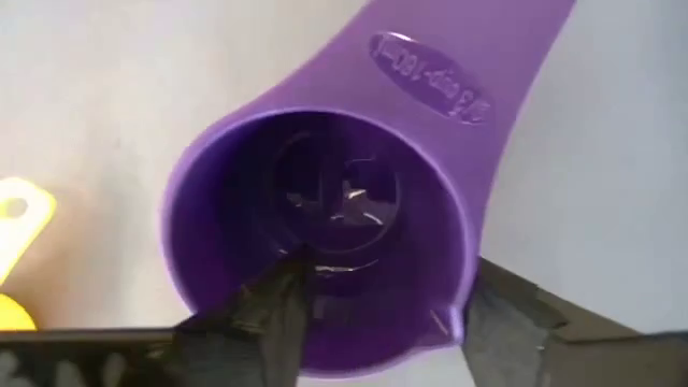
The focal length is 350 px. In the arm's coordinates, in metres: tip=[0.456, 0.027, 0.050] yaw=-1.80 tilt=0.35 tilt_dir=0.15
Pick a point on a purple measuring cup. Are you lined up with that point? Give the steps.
Purple measuring cup: pixel (321, 204)
Spot straight below the gripper: (381, 246)
Gap right in the image ≈ -0.023 m
Gap up in the image ≈ 0.015 m
Image right, in the arm's axes = (cos(yaw), sin(yaw)) = (cos(-1.80), sin(-1.80)) = (-0.227, -0.974)
Image up, in the arm's axes = (-sin(yaw), cos(yaw)) = (0.974, -0.227)
Move = gap right · image right + gap up · image up = -0.023 · (-0.227, -0.974) + 0.015 · (0.974, -0.227) = (0.020, 0.019) m
Target = tip + move = (0.456, 0.027) + (0.020, 0.019) = (0.476, 0.046) m
Length of the move = √(0.020² + 0.019²) = 0.028 m
Lined up (within 0.02 m)? 0.028 ≥ 0.02, so no
